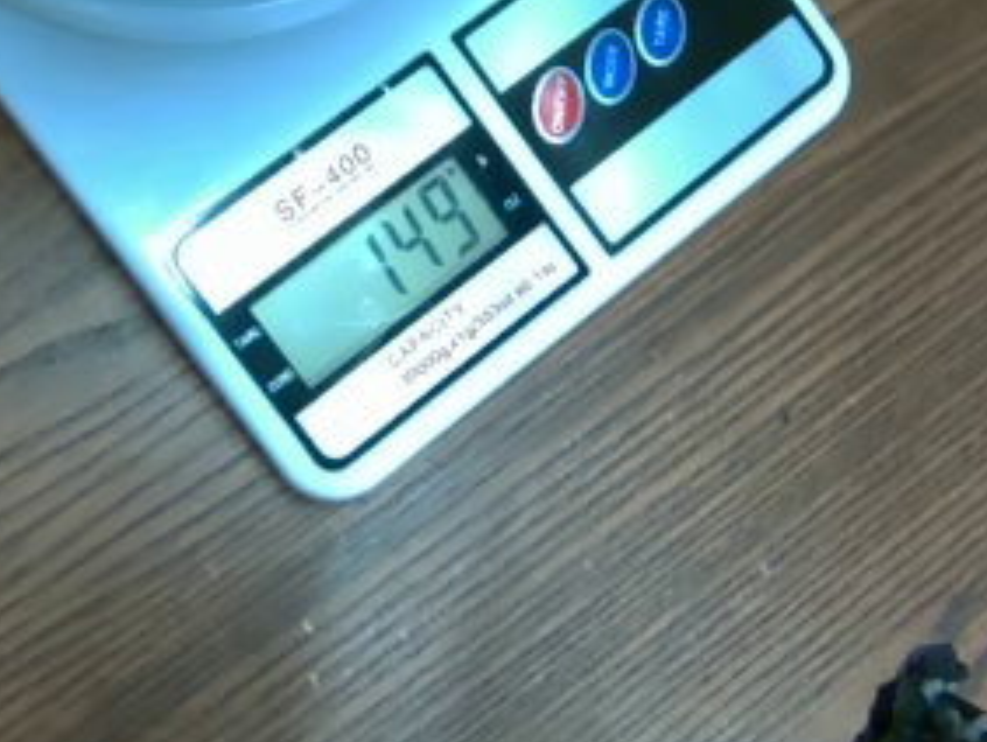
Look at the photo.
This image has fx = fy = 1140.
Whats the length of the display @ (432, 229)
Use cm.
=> Approx. 5 cm
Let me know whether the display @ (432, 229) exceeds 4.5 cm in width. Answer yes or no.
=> No
